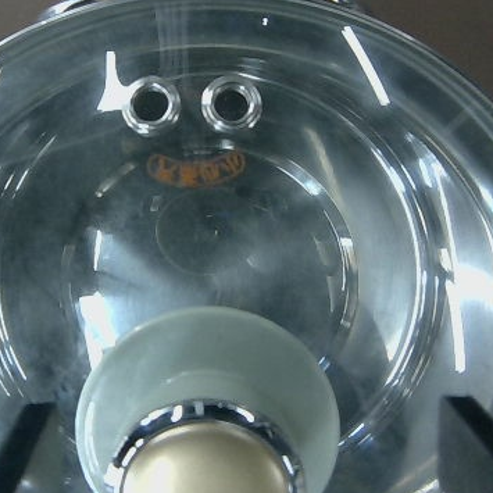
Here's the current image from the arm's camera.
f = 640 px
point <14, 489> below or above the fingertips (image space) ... below
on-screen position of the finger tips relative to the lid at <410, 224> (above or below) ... below
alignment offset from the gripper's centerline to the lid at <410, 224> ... right: 6.4 centimetres, up: 3.5 centimetres
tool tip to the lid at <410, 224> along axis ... 7.2 centimetres
